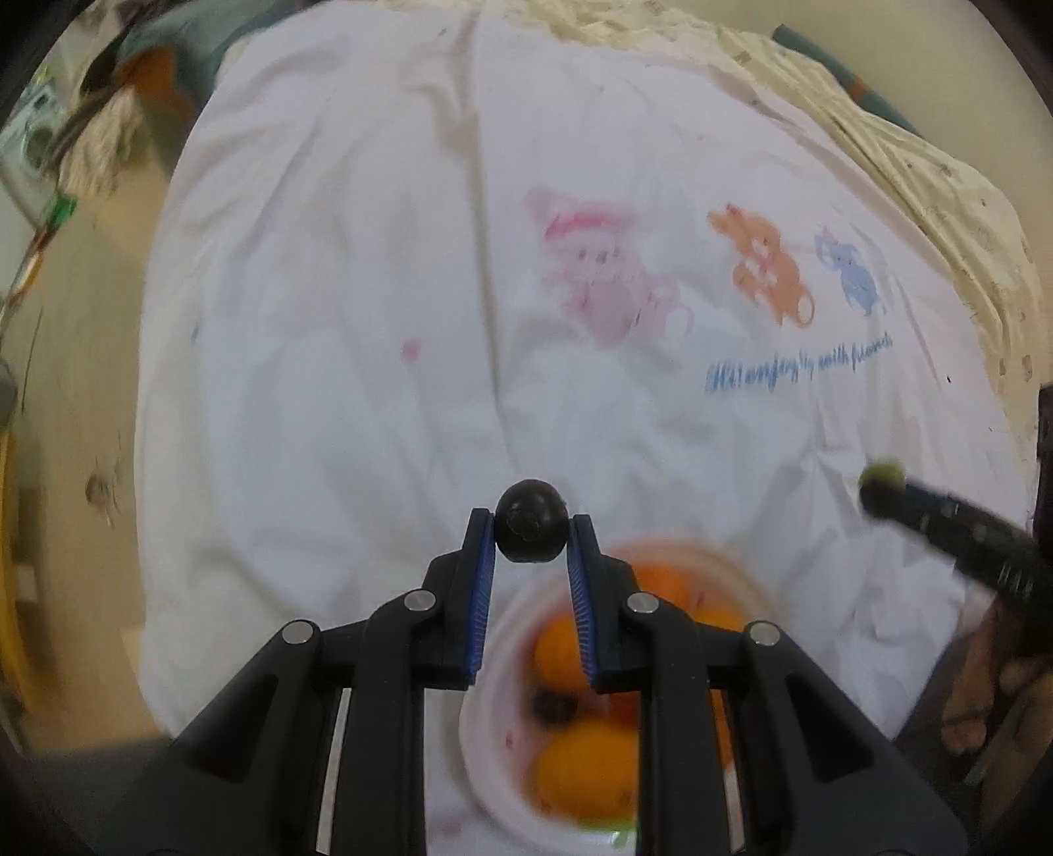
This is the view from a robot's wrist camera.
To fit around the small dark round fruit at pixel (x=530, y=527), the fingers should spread 2 cm.
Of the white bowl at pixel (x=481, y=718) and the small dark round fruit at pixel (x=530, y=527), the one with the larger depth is the white bowl.
